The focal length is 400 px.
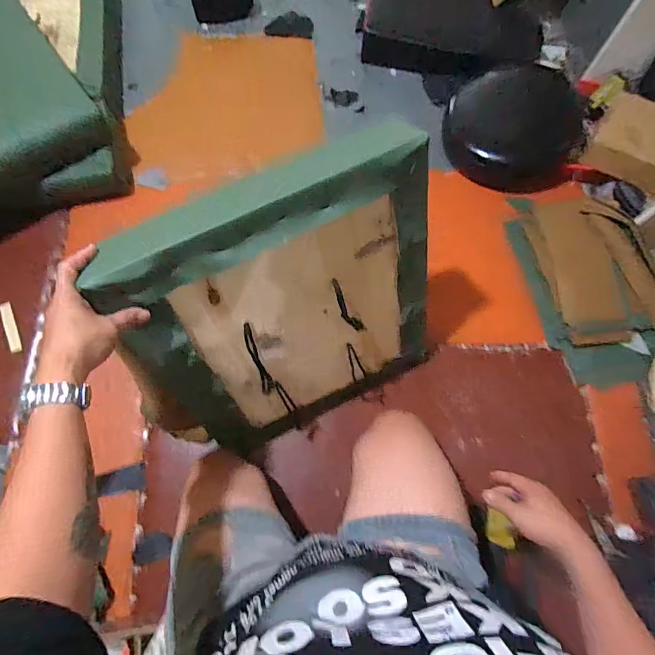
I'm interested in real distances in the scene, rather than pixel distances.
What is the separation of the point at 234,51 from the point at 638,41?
107.1 cm

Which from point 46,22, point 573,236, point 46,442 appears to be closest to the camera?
point 46,442

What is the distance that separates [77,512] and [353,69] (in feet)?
4.08

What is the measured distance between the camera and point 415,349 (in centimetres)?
91.3

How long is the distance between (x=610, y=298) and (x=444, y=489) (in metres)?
0.62

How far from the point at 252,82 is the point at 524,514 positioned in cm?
133.0

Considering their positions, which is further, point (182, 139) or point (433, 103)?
point (182, 139)

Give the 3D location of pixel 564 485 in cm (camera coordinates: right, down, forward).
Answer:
(51.0, 34.0, 86.5)

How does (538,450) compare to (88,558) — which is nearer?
(88,558)

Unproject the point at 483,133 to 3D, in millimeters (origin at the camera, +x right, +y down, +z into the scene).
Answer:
(421, -524, 1084)

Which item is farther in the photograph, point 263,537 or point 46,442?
point 263,537

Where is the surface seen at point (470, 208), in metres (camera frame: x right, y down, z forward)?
(0.371, -0.309, 1.041)

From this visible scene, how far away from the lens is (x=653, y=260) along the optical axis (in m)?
0.91

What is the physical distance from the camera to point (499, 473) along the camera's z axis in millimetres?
640

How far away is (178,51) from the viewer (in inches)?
45.84

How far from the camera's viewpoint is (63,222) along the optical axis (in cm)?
101.9

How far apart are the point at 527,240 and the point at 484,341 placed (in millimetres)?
273

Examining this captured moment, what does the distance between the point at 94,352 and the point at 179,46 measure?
1.12 m

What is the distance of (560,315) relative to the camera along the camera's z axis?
3.104ft

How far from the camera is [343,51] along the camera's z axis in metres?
1.17

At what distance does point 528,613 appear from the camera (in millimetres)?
736

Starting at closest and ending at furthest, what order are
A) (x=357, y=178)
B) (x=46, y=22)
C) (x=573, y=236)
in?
(x=357, y=178) → (x=573, y=236) → (x=46, y=22)

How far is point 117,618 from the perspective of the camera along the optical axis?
750 millimetres
